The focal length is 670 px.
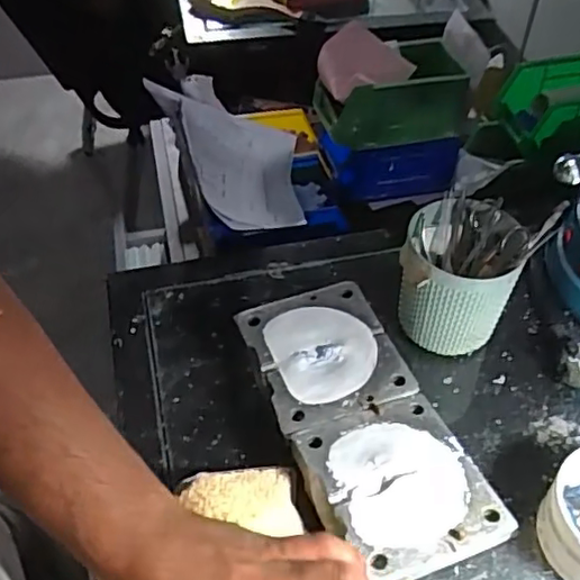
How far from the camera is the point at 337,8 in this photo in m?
1.086

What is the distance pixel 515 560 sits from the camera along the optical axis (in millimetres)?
476

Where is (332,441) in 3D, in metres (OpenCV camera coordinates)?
(0.031, 0.112, 0.490)

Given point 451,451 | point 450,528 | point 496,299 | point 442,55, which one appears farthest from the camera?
point 442,55

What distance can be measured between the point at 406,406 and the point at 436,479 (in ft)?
0.221

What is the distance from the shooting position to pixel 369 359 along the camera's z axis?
0.547m

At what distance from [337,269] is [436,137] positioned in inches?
10.51

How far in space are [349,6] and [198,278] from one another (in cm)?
62.8

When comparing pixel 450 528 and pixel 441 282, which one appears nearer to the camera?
pixel 450 528

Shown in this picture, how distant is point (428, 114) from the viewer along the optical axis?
2.650 ft

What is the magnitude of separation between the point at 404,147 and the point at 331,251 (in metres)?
0.231

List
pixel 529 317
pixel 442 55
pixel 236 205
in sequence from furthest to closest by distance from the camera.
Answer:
pixel 442 55, pixel 236 205, pixel 529 317

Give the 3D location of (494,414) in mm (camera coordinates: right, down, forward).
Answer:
(173, 105, 557)

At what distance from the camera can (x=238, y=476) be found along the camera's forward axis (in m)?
0.485

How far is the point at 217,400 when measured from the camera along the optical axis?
566 millimetres

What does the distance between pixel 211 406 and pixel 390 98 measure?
1.426 ft

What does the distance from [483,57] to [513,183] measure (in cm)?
15.3

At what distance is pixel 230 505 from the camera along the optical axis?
0.461 meters

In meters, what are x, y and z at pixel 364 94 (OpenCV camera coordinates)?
(0.087, -0.227, 0.777)

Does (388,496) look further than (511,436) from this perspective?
No

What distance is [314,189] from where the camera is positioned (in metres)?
0.811

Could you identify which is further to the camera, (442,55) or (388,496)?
(442,55)

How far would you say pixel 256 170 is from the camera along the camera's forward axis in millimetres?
787
